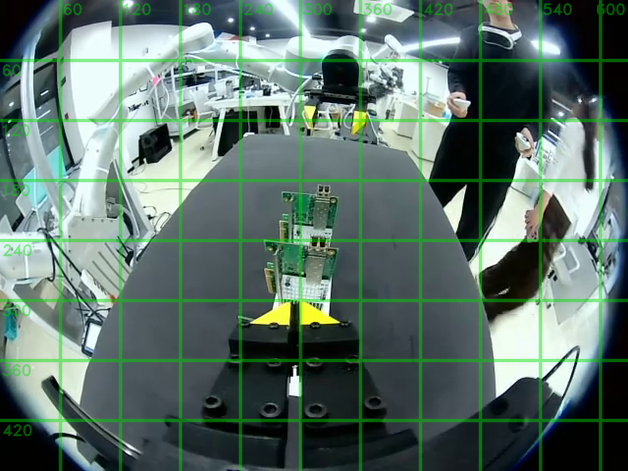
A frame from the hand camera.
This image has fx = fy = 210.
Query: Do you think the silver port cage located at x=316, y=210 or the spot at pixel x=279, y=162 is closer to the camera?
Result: the silver port cage located at x=316, y=210
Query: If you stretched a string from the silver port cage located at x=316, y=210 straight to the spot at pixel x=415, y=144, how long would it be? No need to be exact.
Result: about 3326 mm
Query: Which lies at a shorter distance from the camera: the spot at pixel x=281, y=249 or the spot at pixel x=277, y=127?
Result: the spot at pixel x=281, y=249
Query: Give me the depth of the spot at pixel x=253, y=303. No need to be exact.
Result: about 285 mm
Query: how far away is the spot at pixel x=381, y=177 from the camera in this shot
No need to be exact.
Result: about 553 mm
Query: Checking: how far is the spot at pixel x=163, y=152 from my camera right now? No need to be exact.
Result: about 2572 mm
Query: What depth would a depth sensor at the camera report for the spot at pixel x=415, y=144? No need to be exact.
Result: about 2729 mm
